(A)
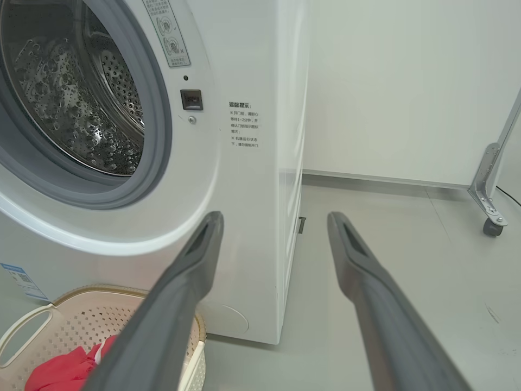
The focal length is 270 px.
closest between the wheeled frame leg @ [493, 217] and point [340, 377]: point [340, 377]
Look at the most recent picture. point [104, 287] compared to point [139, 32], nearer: point [139, 32]
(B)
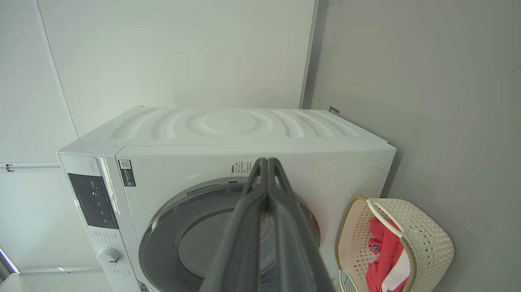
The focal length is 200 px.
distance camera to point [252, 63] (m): 0.755
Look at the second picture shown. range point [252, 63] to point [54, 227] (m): 1.144
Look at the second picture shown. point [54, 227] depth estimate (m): 0.866
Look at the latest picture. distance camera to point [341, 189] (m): 0.429
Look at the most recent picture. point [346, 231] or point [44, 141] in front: point [346, 231]
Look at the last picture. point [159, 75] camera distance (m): 0.716
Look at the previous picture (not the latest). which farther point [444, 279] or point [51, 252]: point [444, 279]
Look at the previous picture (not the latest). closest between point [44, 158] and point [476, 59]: point [44, 158]
